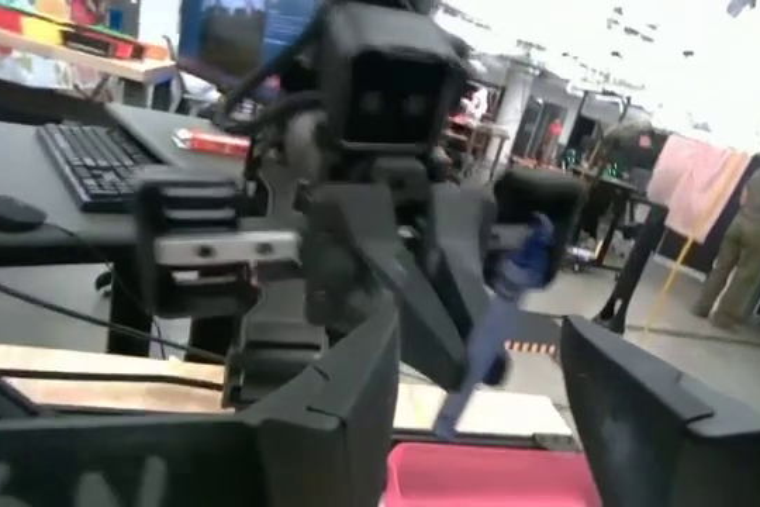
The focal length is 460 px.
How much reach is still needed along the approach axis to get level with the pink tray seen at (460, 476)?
Around 26.8 cm.
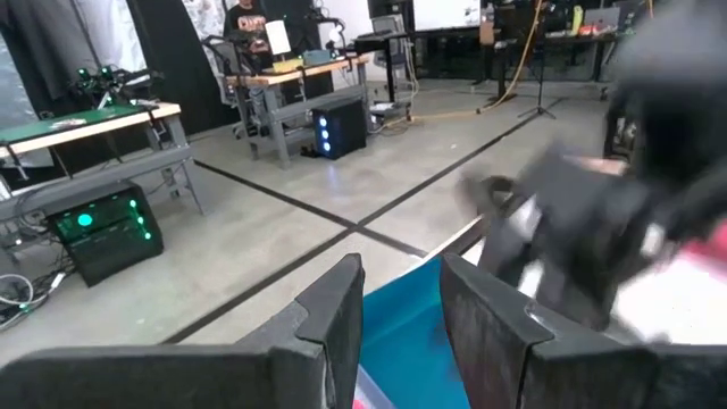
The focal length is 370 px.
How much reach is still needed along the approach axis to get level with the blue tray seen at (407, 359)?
Around 24.9 cm.
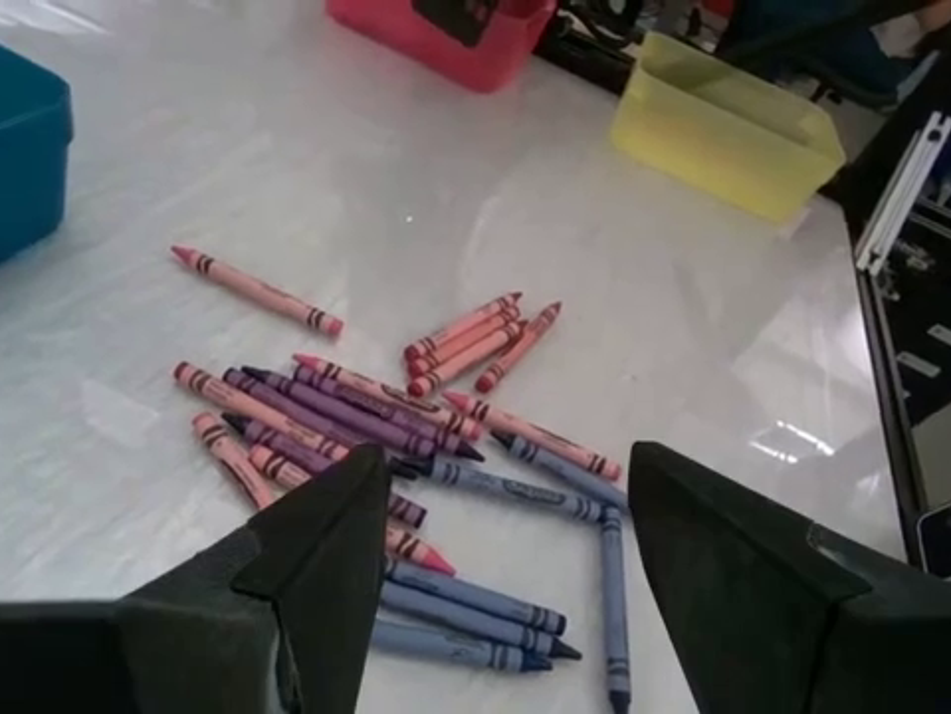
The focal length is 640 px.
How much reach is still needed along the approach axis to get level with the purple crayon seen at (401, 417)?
Around 16.4 cm.
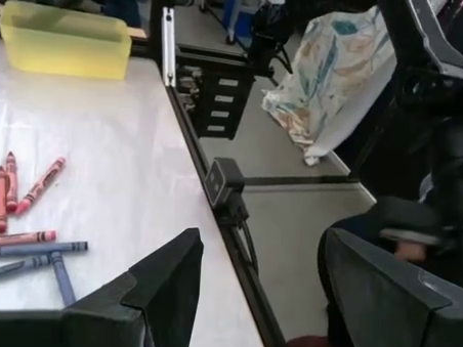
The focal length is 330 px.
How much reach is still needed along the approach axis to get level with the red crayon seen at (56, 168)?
Around 25.9 cm.
